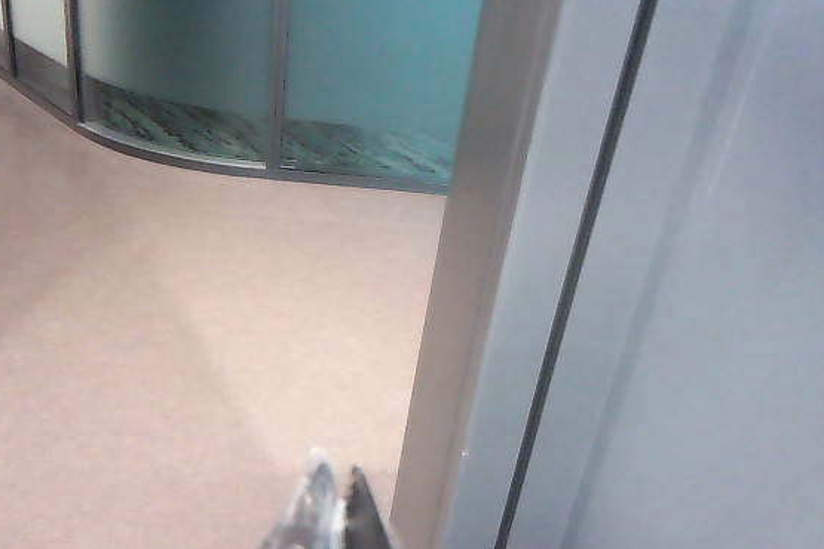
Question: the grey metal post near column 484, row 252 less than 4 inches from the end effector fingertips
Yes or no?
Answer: no

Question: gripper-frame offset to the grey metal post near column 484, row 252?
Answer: 1.5 inches right, 1.8 inches down, 5.5 inches forward

